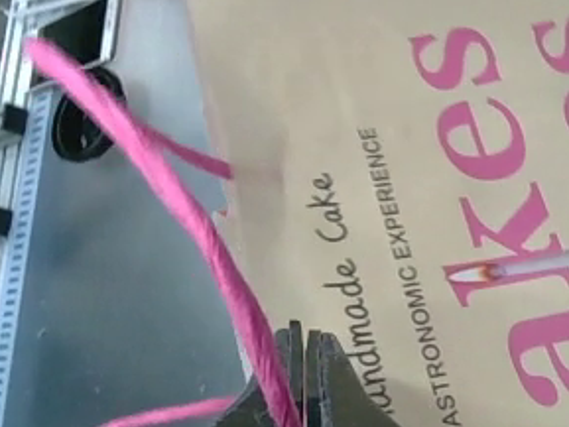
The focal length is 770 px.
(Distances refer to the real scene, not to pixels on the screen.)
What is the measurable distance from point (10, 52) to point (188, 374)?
49.3 cm

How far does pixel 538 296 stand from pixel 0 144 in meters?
0.744

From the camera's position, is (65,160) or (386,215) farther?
(65,160)

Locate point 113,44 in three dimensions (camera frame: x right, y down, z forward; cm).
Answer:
(-15.9, -15.7, 73.2)

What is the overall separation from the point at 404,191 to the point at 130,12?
595 mm

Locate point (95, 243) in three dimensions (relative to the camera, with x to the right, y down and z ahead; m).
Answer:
(-0.163, 0.026, 0.675)

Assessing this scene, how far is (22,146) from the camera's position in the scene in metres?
0.801

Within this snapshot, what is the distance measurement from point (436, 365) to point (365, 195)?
0.142 feet

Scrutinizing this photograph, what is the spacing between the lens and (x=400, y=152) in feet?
0.616

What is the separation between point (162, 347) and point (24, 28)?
1.504 feet

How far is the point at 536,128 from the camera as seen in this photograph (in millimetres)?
193

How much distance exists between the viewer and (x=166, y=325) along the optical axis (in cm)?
58.5

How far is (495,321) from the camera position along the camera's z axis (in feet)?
0.559

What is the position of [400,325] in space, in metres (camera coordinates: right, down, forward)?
(0.026, 0.025, 0.169)

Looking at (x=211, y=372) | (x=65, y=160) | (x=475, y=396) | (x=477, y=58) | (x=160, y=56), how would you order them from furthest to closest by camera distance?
(x=65, y=160) → (x=160, y=56) → (x=211, y=372) → (x=477, y=58) → (x=475, y=396)

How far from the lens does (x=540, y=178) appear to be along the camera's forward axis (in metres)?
0.187

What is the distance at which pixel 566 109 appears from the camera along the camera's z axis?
196mm

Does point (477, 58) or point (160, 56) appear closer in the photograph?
point (477, 58)

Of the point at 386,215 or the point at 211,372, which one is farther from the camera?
the point at 211,372

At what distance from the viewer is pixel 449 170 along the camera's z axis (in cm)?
18.7

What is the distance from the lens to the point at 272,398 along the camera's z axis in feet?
0.333

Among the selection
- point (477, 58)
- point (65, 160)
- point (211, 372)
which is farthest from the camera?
point (65, 160)

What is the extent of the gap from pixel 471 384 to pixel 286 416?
0.078m
